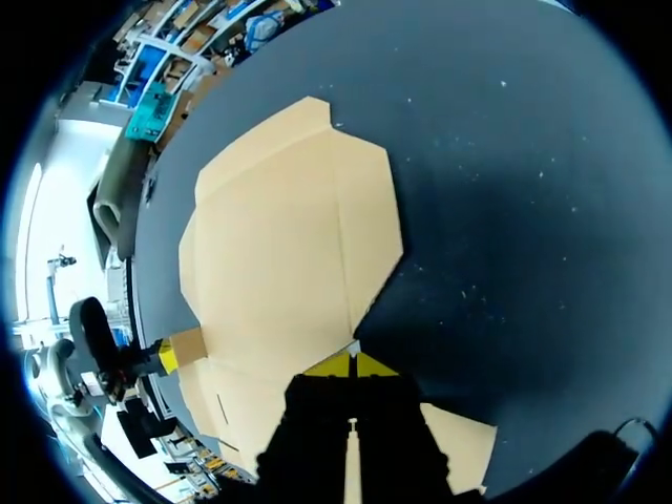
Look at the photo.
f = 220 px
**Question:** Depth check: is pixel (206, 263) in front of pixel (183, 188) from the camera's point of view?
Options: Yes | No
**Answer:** Yes

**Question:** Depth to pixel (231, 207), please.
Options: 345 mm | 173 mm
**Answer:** 173 mm

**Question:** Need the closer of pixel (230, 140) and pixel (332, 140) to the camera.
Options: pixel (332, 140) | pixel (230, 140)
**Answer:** pixel (332, 140)

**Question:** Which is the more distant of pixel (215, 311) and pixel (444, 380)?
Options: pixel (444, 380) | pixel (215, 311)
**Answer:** pixel (215, 311)

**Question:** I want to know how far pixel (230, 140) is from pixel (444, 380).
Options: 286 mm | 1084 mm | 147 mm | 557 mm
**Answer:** 286 mm

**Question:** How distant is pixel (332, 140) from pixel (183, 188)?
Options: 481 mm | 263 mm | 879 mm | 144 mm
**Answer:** 263 mm

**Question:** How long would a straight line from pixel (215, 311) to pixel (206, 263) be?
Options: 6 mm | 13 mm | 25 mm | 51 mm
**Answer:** 51 mm

